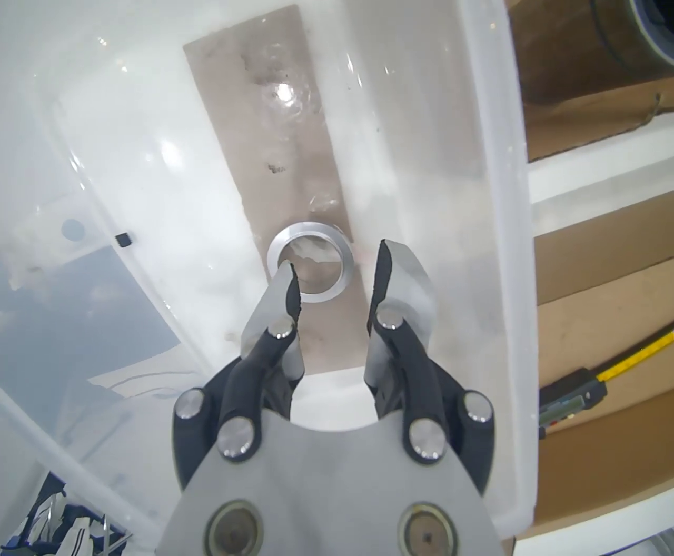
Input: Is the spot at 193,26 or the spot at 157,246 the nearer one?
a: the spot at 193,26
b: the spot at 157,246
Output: a
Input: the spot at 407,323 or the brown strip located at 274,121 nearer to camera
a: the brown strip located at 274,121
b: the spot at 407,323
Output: b
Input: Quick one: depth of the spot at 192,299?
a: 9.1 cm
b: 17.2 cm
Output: b
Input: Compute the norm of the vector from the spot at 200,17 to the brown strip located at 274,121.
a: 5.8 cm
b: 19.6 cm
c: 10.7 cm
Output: a
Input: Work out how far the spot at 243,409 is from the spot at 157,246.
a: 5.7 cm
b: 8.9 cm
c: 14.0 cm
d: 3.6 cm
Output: c
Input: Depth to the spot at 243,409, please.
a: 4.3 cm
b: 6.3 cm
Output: b
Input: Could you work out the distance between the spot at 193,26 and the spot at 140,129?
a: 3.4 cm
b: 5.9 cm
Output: b
